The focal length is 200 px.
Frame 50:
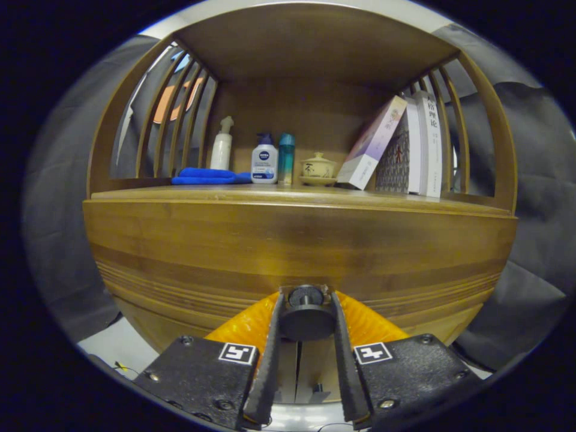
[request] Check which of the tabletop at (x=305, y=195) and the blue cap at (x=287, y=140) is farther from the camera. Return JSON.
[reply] {"result": "blue cap"}
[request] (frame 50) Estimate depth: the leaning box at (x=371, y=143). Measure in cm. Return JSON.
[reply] {"result_cm": 29.6}
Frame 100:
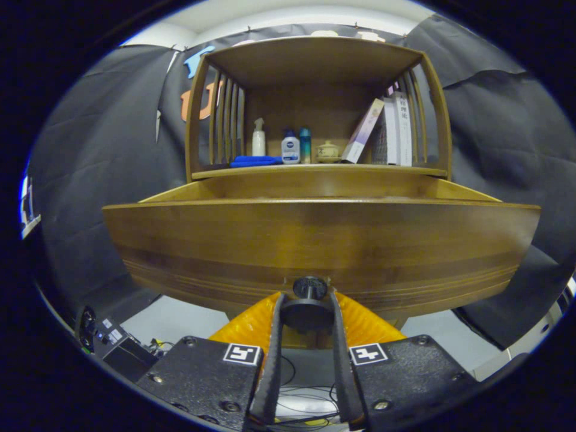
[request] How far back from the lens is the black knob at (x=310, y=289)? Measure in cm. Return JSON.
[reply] {"result_cm": 12.4}
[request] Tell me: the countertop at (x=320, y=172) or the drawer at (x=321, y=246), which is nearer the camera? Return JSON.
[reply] {"result": "drawer"}
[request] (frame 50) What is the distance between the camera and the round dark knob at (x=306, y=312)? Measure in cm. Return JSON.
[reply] {"result_cm": 10.3}
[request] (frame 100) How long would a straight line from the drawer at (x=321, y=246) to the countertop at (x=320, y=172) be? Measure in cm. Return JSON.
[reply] {"result_cm": 24.1}
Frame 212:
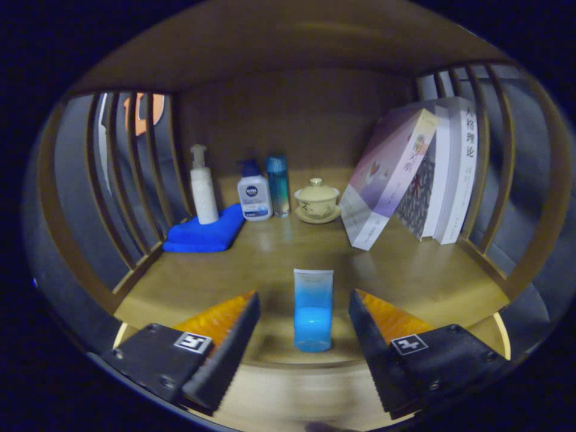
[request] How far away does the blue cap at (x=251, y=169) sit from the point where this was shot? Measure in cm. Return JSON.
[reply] {"result_cm": 35.6}
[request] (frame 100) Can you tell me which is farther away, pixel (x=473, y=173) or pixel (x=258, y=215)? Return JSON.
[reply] {"result": "pixel (x=473, y=173)"}
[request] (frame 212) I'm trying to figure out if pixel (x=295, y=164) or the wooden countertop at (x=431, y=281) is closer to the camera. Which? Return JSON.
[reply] {"result": "wooden countertop at (x=431, y=281)"}
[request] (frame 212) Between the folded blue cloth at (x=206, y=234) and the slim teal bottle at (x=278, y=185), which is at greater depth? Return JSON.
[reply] {"result": "slim teal bottle"}
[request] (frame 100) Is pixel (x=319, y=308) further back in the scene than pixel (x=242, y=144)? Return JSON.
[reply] {"result": false}
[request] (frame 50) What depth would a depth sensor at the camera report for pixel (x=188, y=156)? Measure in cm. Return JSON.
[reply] {"result_cm": 39.3}
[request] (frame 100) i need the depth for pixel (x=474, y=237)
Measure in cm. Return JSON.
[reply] {"result_cm": 11.5}
